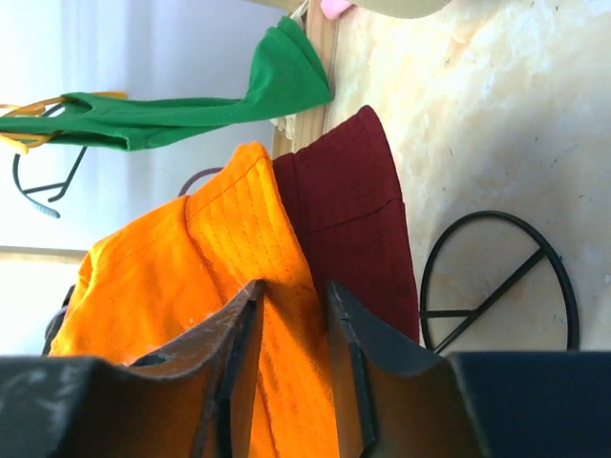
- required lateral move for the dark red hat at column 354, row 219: right
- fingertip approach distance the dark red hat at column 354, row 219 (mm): 23
